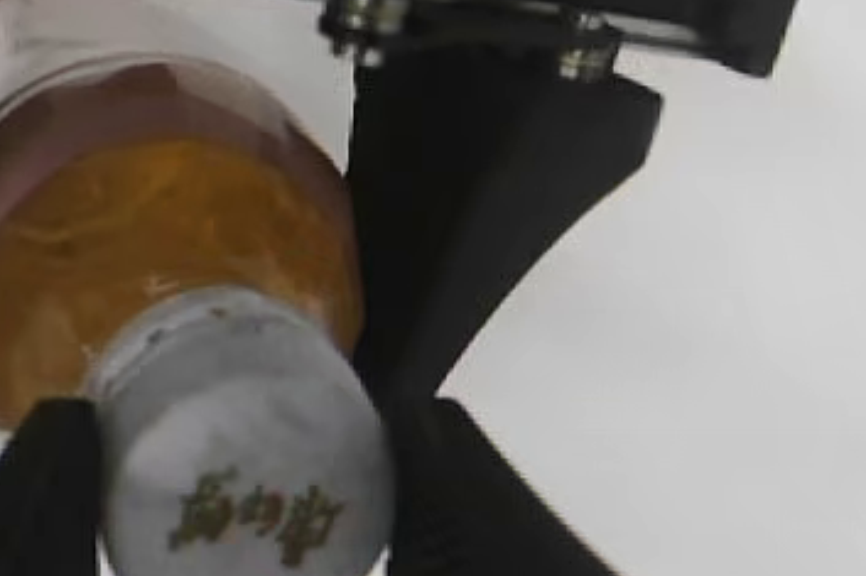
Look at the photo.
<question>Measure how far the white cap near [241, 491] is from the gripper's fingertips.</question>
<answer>Straight-line range from the fingertips to the white cap near [241, 491]: 1.4 centimetres.</answer>
